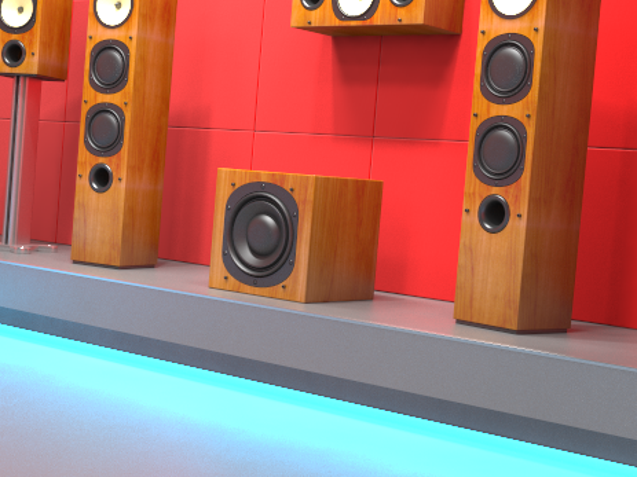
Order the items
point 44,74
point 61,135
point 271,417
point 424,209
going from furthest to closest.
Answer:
point 61,135 → point 44,74 → point 424,209 → point 271,417

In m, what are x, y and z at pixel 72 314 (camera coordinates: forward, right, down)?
(3.73, -0.76, 0.24)

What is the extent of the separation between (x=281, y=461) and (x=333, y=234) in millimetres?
1042

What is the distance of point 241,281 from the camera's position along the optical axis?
3563 millimetres

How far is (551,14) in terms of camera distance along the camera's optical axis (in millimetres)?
3110

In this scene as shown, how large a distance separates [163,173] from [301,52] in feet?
2.08

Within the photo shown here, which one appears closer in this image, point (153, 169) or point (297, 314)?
point (297, 314)

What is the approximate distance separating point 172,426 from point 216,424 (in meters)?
0.13

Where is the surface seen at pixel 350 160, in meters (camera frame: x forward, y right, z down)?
(4.09, 0.10, -0.26)

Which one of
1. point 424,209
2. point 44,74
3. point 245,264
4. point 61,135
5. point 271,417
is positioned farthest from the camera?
point 61,135

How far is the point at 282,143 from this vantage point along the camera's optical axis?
4.25 meters

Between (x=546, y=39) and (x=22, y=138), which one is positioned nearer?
(x=546, y=39)

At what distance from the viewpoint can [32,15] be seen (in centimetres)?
424

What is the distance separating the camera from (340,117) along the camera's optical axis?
13.5ft

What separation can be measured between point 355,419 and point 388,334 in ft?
0.80

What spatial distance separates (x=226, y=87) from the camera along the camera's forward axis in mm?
4402

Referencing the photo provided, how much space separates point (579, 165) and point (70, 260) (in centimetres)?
181

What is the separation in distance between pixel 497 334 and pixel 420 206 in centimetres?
90

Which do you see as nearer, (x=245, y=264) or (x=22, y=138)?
(x=245, y=264)

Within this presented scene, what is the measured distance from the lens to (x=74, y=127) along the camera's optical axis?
4869 millimetres

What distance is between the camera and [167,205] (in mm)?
4568

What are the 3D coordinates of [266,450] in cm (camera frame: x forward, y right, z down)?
(268, -12, 46)

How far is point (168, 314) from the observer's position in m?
3.49
